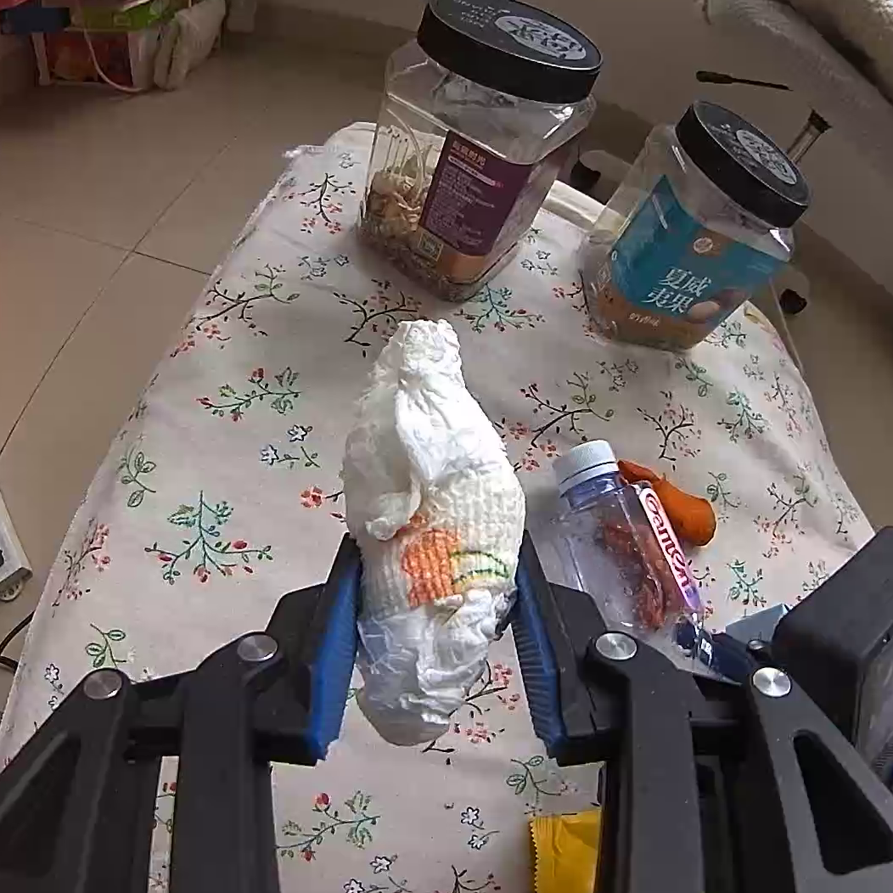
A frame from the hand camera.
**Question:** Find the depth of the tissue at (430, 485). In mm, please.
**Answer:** 100

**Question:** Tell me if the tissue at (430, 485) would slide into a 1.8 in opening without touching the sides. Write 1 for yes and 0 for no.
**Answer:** 1

